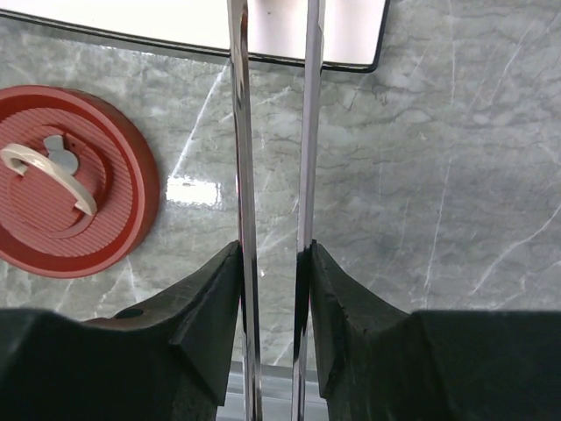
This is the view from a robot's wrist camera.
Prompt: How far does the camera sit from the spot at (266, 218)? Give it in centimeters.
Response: Somewhere near 22.4 cm.

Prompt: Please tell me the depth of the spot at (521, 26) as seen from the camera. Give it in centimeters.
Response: I'd estimate 19.5 cm.

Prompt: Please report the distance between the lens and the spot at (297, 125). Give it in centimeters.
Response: The spot at (297, 125) sits about 20.9 cm away.

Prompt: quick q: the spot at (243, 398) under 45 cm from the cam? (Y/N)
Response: Y

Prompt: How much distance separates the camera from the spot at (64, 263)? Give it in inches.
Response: 8.5 in from the camera.

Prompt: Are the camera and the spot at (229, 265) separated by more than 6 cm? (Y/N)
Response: Y

